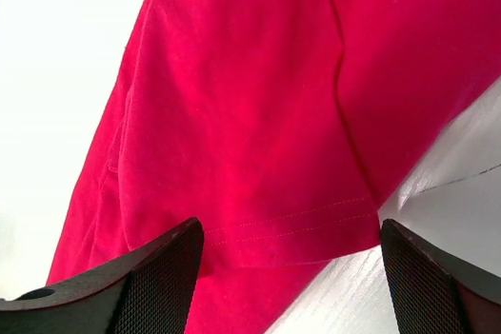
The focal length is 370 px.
[request] Is the red cloth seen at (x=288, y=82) within 1.5 cm of the gripper's line of approach?
[reply] Nope.
